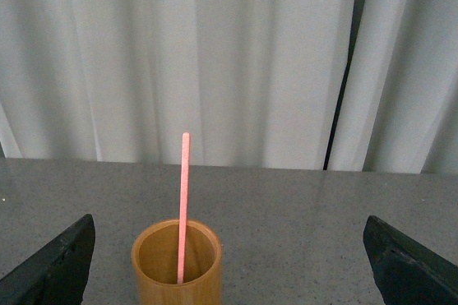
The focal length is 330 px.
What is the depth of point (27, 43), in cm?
57.6
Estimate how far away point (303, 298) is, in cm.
39.3
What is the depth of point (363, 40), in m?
0.518
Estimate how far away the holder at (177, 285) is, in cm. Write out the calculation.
Actual size ≈ 7.2 cm
Opposite edges: (137, 281), (220, 281)
Apparent size = 220 - 137 = 83 px
Distance = focal length · actual size / apparent size = 330 · 7.2 / 83 = 28.6 cm
